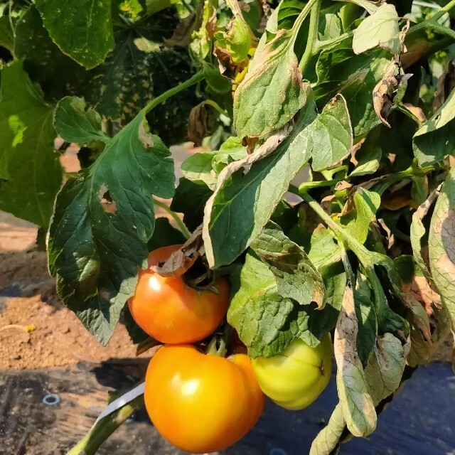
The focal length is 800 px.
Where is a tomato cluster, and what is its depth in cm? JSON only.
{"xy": [212, 380], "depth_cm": 52.9}
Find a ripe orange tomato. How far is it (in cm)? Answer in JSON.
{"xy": [201, 397], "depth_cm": 52.8}
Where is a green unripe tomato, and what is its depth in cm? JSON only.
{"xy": [296, 373], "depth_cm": 50.4}
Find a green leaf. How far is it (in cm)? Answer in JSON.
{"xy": [105, 219], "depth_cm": 52.1}
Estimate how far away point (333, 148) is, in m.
0.437
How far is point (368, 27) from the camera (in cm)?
42.7
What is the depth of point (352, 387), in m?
0.436
